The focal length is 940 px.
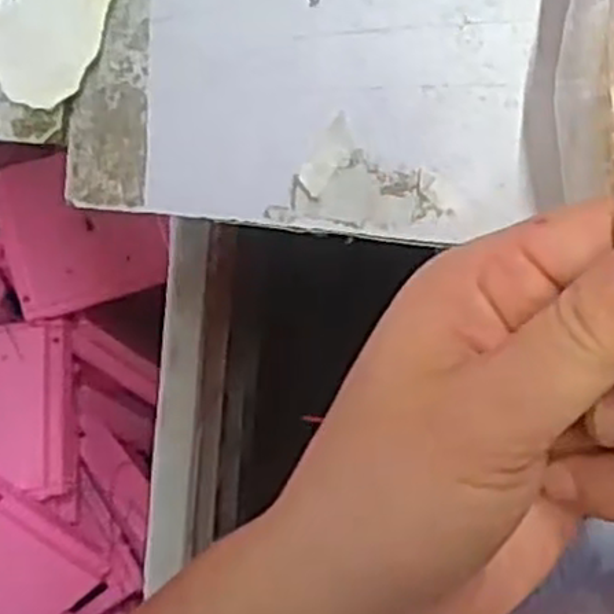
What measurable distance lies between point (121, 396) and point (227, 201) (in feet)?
1.706

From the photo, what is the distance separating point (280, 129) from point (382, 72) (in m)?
0.039

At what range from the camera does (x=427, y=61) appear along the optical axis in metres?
0.301

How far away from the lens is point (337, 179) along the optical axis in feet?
1.019

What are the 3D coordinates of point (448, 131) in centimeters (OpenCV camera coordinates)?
(4.7, -5.9, 30.5)

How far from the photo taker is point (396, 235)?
312 mm

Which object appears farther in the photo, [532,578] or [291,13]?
[291,13]

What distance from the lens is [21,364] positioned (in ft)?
2.425

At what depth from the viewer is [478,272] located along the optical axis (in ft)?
0.715

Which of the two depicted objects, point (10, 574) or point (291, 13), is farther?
point (10, 574)

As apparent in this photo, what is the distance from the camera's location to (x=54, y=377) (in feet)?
2.445

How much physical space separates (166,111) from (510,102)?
11.5 centimetres

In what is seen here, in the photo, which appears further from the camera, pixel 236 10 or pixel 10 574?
pixel 10 574

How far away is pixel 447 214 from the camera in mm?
310

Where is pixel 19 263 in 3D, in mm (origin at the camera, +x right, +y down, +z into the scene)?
(-224, -38, 756)

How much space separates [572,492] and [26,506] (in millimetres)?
567

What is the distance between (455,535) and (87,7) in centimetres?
20.2

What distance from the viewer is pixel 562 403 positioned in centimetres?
19.3

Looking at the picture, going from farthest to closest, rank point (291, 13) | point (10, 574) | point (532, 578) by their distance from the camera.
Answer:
1. point (10, 574)
2. point (291, 13)
3. point (532, 578)

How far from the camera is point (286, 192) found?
12.31 inches

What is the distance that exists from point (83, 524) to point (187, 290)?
0.304 metres

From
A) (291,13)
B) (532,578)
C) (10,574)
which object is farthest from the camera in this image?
(10,574)

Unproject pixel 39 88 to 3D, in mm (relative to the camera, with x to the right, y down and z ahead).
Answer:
(-87, -72, 305)
